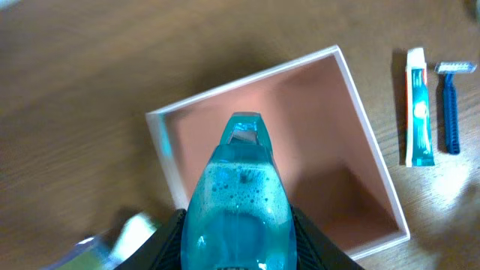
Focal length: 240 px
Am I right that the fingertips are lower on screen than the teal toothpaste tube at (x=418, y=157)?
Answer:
yes
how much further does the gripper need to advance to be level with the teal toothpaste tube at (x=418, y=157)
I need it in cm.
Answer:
approximately 19.2 cm
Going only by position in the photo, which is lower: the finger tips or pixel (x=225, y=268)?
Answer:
pixel (x=225, y=268)
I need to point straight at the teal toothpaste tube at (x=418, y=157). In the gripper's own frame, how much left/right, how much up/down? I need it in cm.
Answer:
right 22.4 cm / down 8.8 cm
